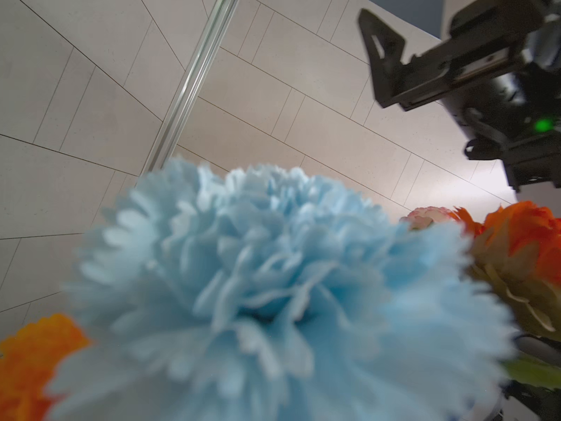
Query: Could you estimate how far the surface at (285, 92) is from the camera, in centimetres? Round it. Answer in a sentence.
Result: The distance from the camera to the surface at (285, 92) is 61 centimetres.
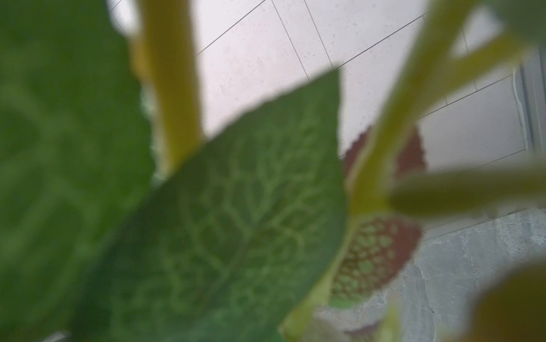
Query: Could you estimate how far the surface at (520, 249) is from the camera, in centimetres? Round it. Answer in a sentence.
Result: The distance from the camera to the surface at (520, 249) is 41 centimetres.
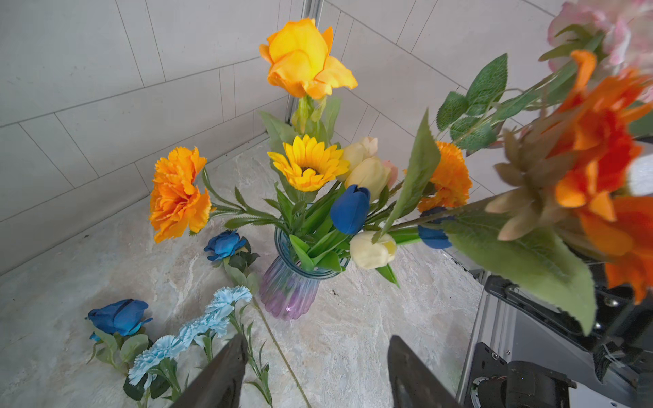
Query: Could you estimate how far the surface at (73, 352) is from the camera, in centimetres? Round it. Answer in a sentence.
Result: The distance from the camera to the surface at (73, 352) is 32 centimetres.
